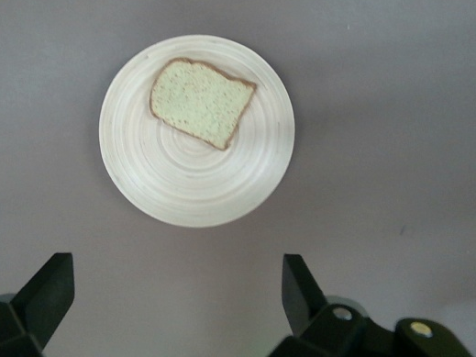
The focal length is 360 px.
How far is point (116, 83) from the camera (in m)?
0.52
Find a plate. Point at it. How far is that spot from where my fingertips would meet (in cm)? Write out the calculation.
Where the fingertips would meet: at (177, 275), depth ≈ 16.4 cm
Plate: at (185, 183), depth ≈ 58.6 cm
Forward = object depth − fingertip depth = 58.6 − 16.4 = 42.2 cm
Right of the fingertips ≈ -1.3 cm
Down from the fingertips ≈ 0.7 cm
Total distance = √(forward² + right² + down²) = √(42.2² + (-1.3)² + 0.7²) = 42.2 cm
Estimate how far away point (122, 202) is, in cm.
61.3
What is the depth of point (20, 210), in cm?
60.5
